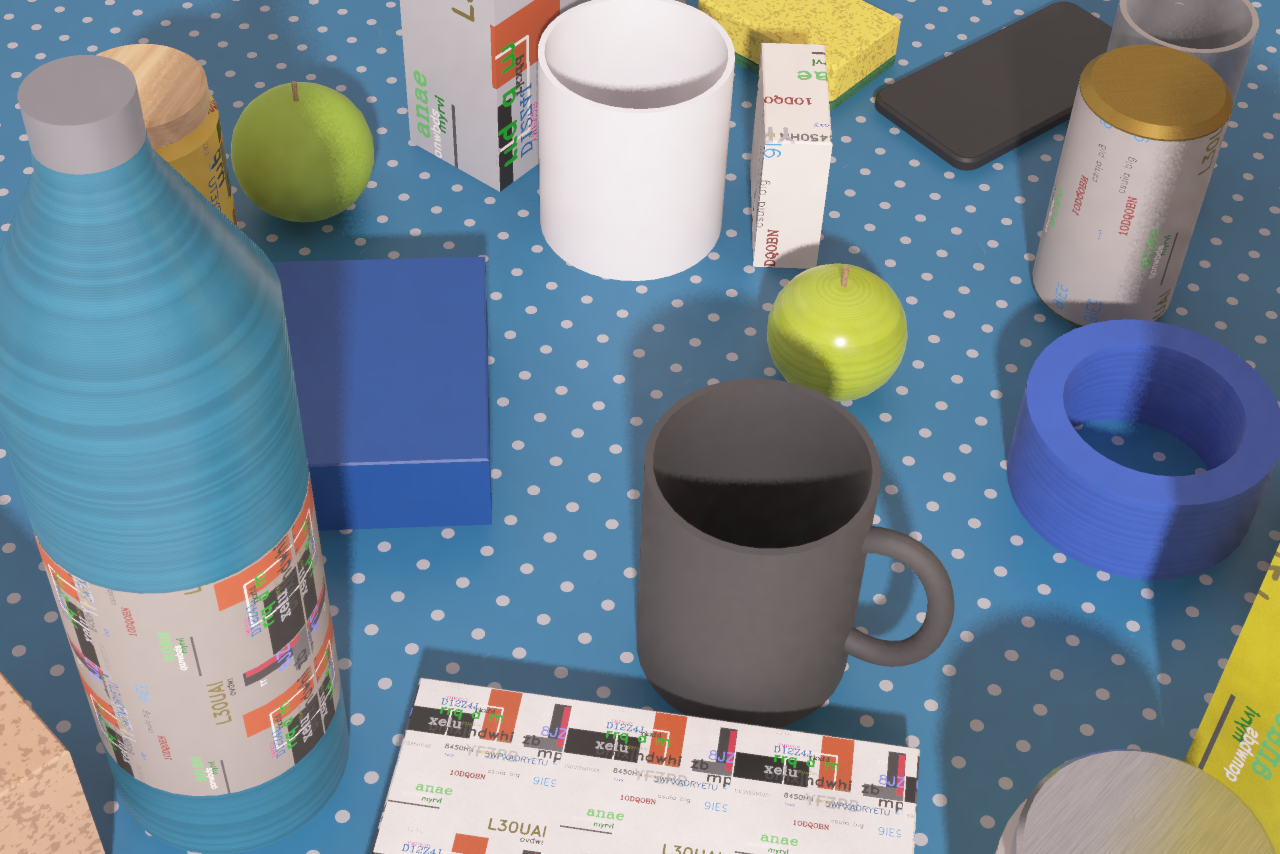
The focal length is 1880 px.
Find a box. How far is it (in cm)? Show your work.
Location: (790, 155)
Edges: (781, 267), (801, 44)
Size in pixels = sqrt((801 - 781)^2 + (267 - 44)^2) = 224 px
True size ≈ 10.6 cm
Depth = focal length * true size / size in pixels = 1880 * 10.6 / 224 = 89.0 cm
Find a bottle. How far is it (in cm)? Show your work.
Location: (167, 475)
Edges: (15, 475), (302, 431)
Size in pixels = sqrt((302 - 15)^2 + (475 - 431)^2) = 290 px
True size ≈ 8.4 cm
Depth = focal length * true size / size in pixels = 1880 * 8.4 / 290 = 54.5 cm
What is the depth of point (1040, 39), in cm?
103.0
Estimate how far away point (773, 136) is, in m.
0.855
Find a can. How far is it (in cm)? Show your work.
Location: (1130, 184)
Edges: (1057, 170), (1200, 206)
Size in pixels = sqrt((1200 - 1057)^2 + (206 - 170)^2) = 147 px
True size ≈ 6.4 cm
Depth = focal length * true size / size in pixels = 1880 * 6.4 / 147 = 81.9 cm
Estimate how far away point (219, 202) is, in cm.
84.0
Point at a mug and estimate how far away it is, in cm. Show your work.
Location: (633, 161)
Edges: (539, 140), (727, 140)
Size in pixels = 727 - 539 = 188 px
True size ≈ 8.7 cm
Depth = focal length * true size / size in pixels = 1880 * 8.7 / 188 = 87.0 cm
